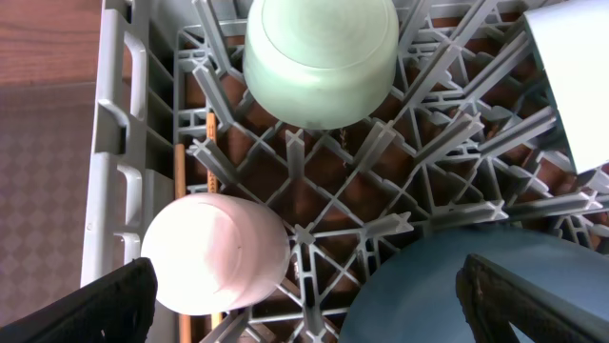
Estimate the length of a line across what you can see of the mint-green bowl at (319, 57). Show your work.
Real size: about 10.4 cm
Edge pixels: (243, 64), (395, 64)
Size in the image = 395 - 243 = 152 px
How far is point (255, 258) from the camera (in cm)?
15.0
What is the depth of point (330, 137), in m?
0.250
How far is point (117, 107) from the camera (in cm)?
18.2
